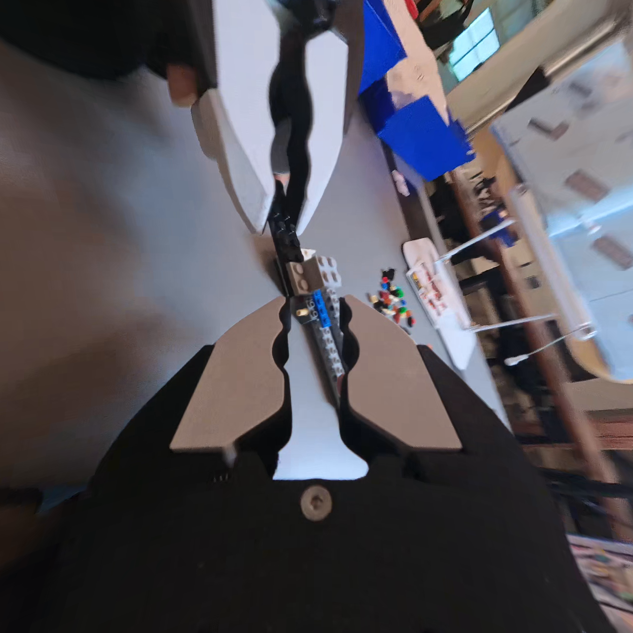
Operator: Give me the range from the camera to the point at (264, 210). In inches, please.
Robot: about 4.9 inches
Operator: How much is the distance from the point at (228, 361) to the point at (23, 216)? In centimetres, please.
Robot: about 11.9 centimetres
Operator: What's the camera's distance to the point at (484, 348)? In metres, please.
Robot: about 3.329 metres
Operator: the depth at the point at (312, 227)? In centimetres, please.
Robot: about 26.8 centimetres
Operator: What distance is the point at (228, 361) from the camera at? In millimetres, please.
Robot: about 87 millimetres
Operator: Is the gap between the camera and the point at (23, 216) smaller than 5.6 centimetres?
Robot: no
